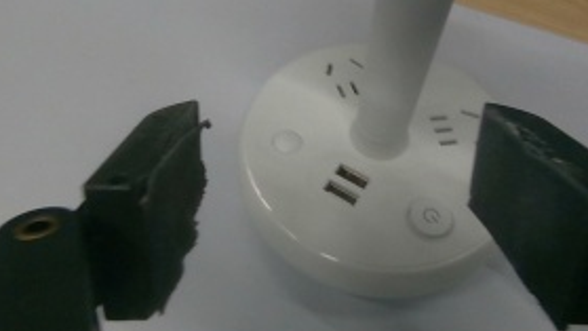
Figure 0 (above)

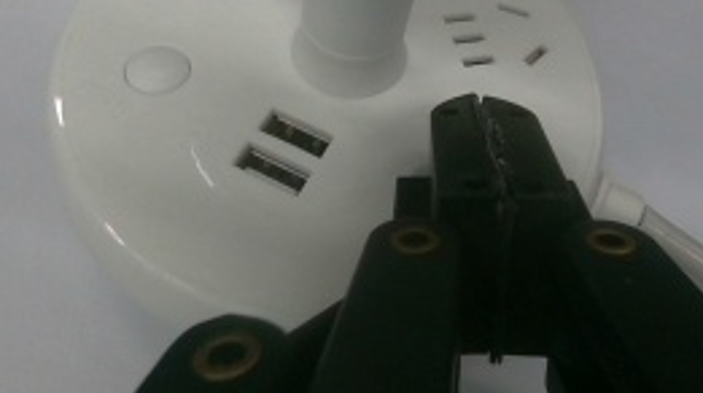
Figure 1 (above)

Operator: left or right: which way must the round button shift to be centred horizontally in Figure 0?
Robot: left
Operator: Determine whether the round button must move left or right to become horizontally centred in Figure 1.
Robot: right
